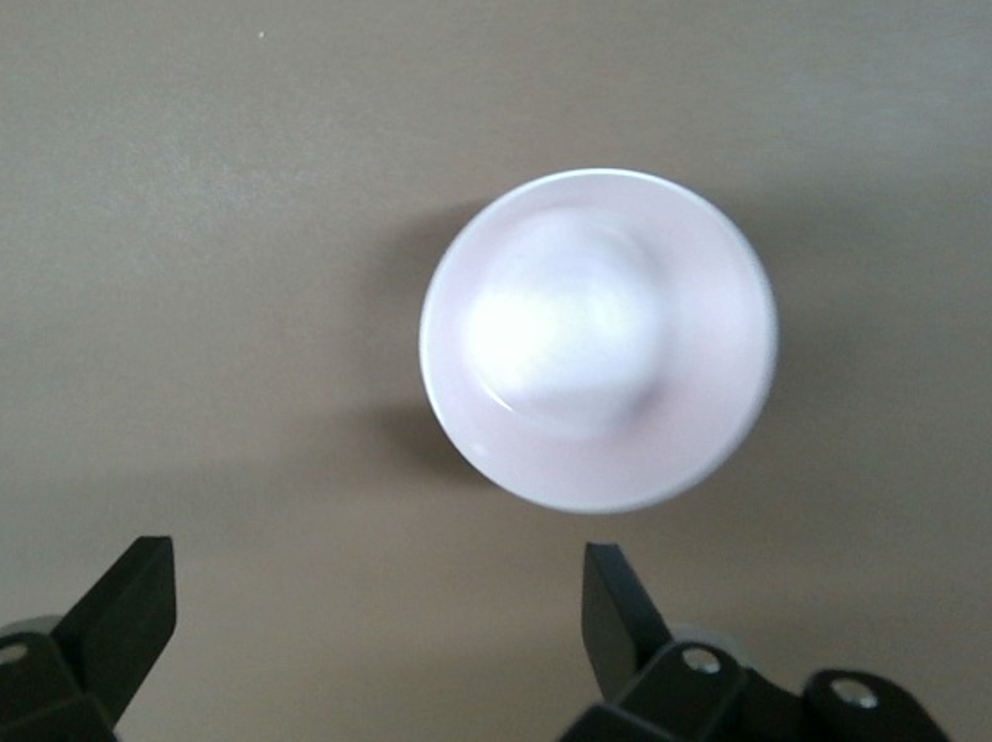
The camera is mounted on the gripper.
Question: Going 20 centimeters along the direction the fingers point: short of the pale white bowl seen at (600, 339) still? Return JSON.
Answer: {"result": false}

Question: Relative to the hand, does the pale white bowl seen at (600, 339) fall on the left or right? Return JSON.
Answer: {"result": "right"}

